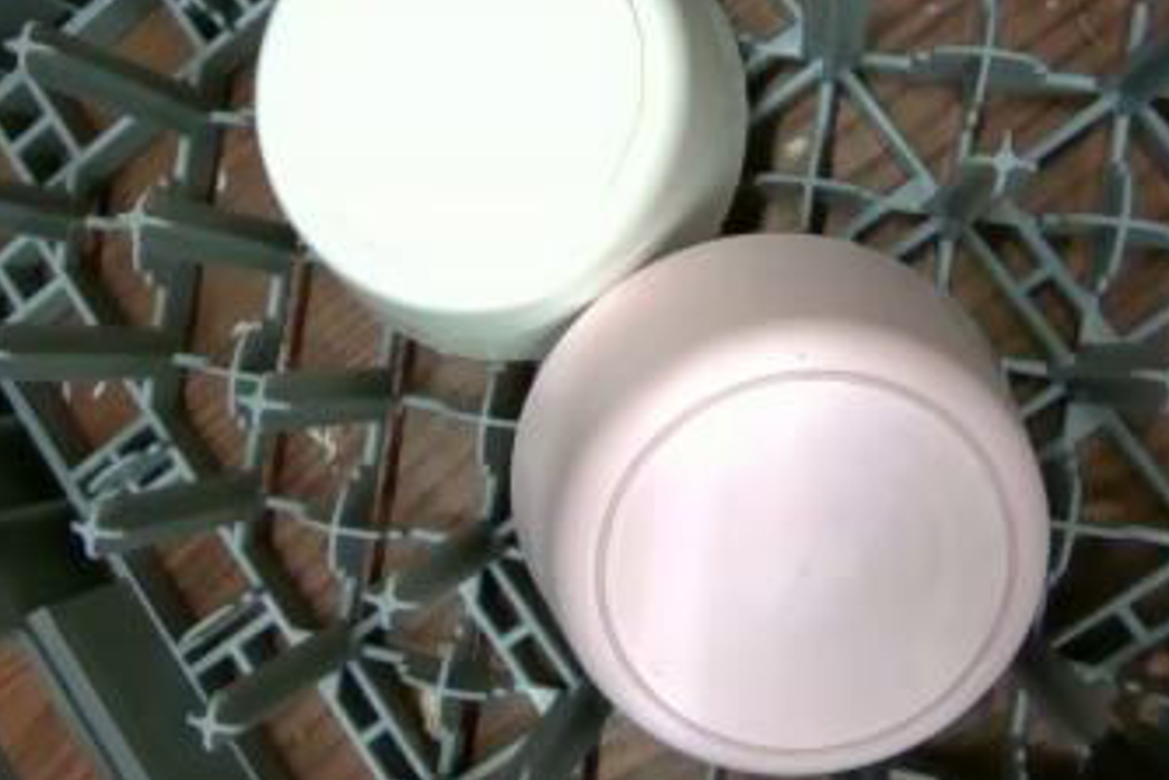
<question>Is the horizontal gap from the cup to the right edge bigger than half the image width?</question>
<answer>no</answer>
<question>Which half of the photo, left or right, would you crop off to get rid of the cup?</question>
<answer>right</answer>
